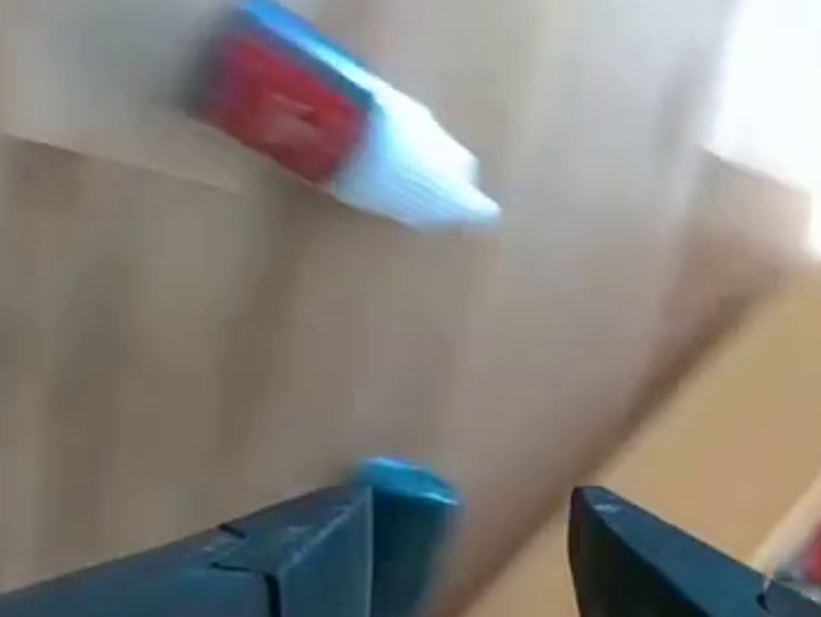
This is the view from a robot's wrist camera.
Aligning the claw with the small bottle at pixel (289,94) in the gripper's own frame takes 2.6 cm left and 5.6 cm up.
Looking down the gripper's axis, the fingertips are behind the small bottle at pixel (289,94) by 1.0 cm.
